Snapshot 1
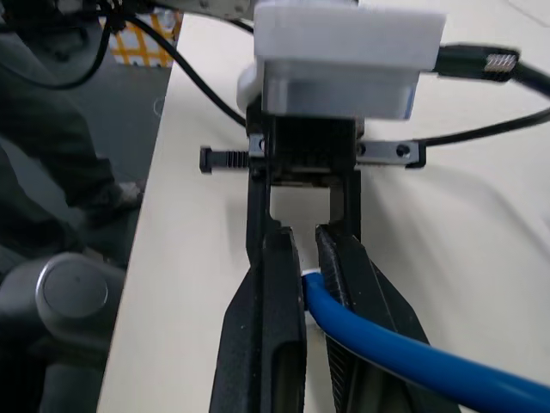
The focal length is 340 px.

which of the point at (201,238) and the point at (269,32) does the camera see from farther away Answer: the point at (201,238)
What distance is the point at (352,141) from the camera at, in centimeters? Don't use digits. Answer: thirteen centimetres
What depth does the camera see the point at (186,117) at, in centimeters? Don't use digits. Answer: twenty-six centimetres
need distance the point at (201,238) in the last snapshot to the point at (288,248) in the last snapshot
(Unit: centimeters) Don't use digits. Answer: twelve centimetres
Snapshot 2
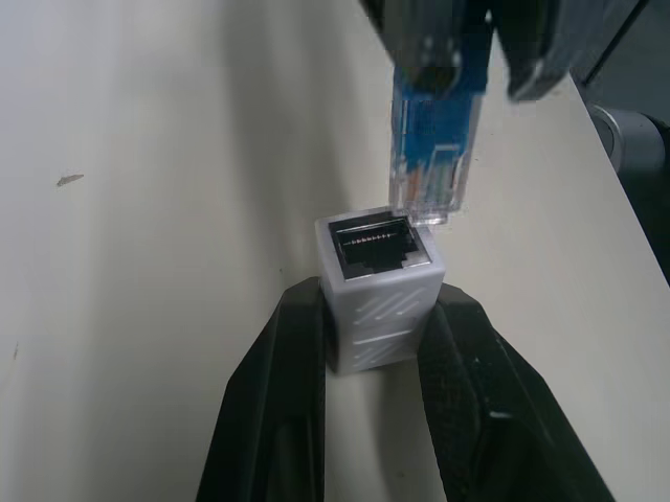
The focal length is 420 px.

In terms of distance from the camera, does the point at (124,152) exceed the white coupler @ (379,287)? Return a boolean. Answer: true
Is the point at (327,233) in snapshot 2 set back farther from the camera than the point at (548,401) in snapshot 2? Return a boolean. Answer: true
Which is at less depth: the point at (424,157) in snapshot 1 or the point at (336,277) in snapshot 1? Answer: the point at (336,277) in snapshot 1
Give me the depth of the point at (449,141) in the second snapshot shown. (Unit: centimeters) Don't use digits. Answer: six centimetres
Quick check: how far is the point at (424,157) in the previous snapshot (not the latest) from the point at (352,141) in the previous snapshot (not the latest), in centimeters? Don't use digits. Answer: four centimetres
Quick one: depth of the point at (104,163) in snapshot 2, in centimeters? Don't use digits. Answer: twelve centimetres
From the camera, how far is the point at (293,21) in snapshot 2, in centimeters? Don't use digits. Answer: sixteen centimetres
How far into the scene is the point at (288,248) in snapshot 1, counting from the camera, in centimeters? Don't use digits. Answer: eight centimetres
